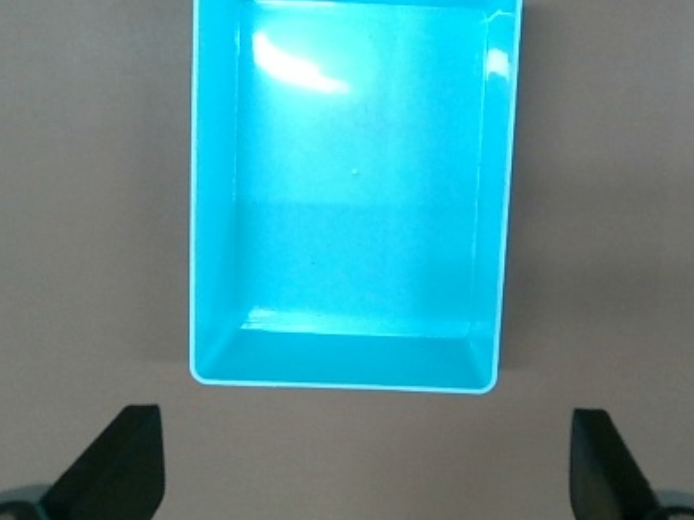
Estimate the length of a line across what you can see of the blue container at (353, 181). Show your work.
True size ≈ 24.7 cm
Edge pixels: (192, 173), (510, 185)
Size in the image = √((510 − 192)² + (185 − 173)²) = 318 px
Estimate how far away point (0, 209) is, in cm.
62.2
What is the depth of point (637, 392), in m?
0.660
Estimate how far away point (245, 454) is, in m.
0.657
